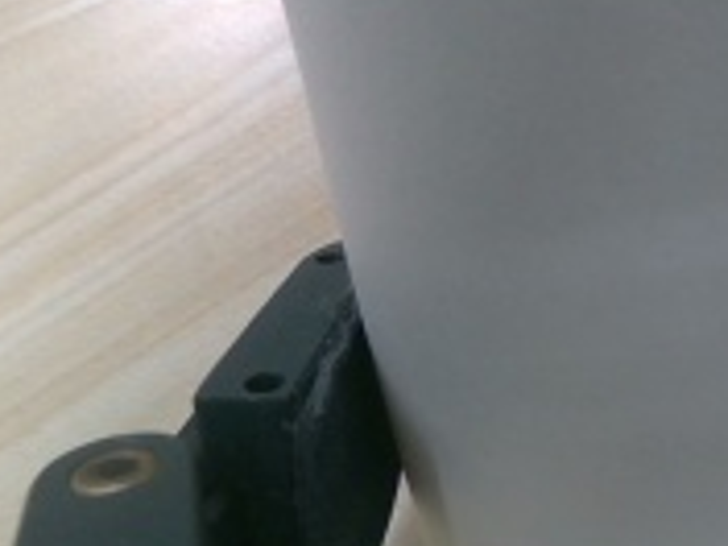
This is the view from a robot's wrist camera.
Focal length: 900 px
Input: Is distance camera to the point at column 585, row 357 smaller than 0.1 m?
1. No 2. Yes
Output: 2. Yes
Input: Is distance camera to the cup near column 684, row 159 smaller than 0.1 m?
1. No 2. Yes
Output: 2. Yes
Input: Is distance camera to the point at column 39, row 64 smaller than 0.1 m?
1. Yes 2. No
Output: 2. No
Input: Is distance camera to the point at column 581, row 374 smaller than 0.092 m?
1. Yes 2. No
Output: 1. Yes
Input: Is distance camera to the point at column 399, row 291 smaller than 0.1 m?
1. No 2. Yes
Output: 2. Yes
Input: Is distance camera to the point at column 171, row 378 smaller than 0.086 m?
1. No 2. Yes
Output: 1. No
